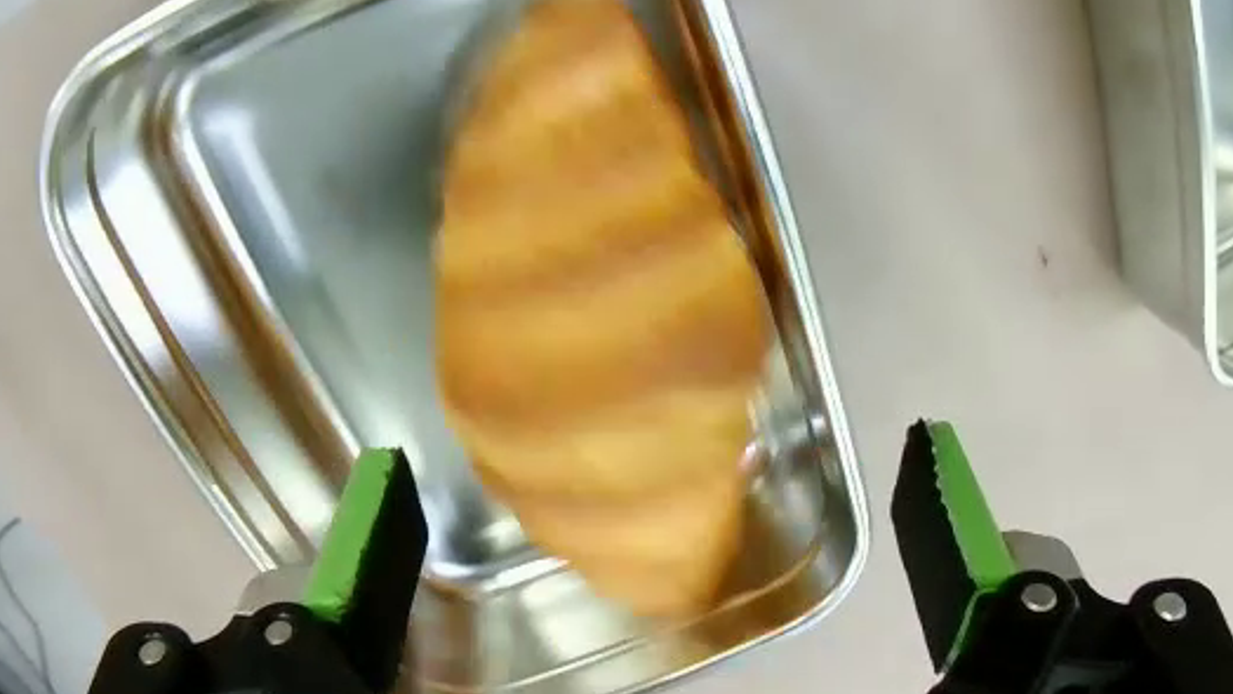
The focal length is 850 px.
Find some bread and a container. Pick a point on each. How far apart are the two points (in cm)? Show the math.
Bread: at (589, 302), depth ~ 15.4 cm
Container: at (149, 189), depth ~ 17.3 cm
Gap across the image ~ 10.1 cm
Depth gap = 17.3 - 15.4 = 1.9 cm
Straight-line distance = sqrt(gap across the image**2 + depth gap**2) = sqrt(10.1**2 + 1.9**2) = 10.3 cm
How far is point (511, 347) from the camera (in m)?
0.156
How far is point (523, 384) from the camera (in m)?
0.156
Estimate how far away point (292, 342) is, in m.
0.202
